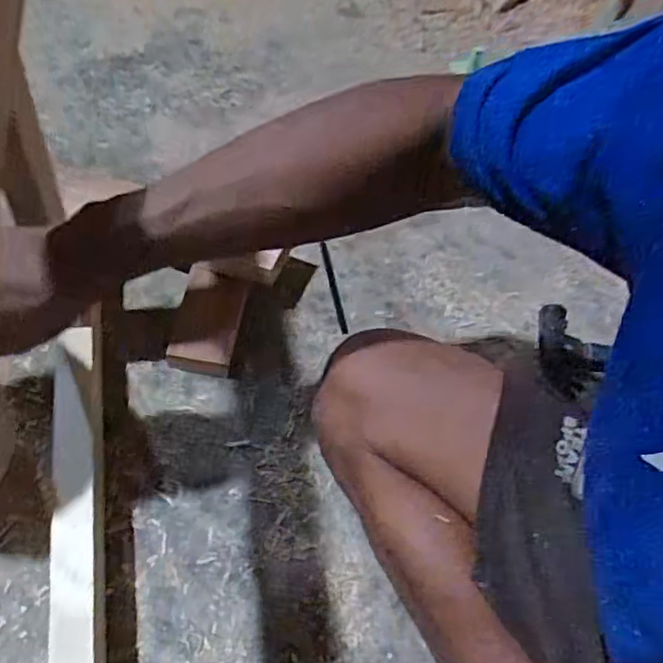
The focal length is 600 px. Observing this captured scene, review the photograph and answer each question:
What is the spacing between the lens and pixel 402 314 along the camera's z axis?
0.725m

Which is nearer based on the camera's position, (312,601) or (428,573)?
(428,573)

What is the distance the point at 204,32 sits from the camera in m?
0.931

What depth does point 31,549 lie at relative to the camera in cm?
50.5

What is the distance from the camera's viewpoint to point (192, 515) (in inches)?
21.25

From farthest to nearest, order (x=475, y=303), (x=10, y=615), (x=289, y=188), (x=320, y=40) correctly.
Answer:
(x=320, y=40) → (x=475, y=303) → (x=10, y=615) → (x=289, y=188)

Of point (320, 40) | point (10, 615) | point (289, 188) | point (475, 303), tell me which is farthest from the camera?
point (320, 40)

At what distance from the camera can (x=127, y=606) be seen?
481 millimetres

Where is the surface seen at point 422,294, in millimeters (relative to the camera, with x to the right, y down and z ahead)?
(94, -36, 744)

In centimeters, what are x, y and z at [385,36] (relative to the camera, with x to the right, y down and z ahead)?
(6.0, -41.6, 99.5)

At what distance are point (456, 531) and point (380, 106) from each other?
306 millimetres

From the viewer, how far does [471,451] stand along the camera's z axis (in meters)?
0.504

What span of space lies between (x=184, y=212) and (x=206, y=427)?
286 mm

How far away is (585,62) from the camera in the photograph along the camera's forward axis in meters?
0.347

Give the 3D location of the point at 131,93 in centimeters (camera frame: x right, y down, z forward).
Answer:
(-28.4, -32.6, 85.9)

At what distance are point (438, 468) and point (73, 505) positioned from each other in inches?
12.01

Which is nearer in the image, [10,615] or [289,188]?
[289,188]

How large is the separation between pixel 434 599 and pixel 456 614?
0.75 inches

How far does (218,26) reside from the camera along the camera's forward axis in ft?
3.104

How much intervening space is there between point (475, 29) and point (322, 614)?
35.05 inches

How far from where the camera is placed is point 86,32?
0.911 metres

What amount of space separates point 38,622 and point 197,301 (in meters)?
0.379
